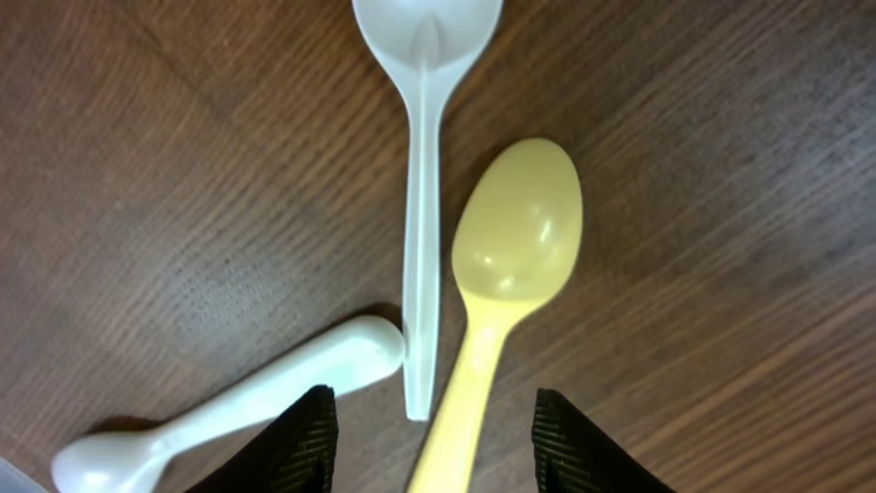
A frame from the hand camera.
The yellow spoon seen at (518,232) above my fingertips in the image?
yes
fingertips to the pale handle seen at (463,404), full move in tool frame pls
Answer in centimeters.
0.9 to the right; 3.6 down; 3.8 forward
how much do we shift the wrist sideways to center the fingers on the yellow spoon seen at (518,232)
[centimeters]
2.2 to the right
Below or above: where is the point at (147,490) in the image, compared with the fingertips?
below
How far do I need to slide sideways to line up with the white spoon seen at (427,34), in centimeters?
0.2 to the left
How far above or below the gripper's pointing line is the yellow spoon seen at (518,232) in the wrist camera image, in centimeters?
2.5 up
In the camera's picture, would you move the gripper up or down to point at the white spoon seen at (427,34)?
up
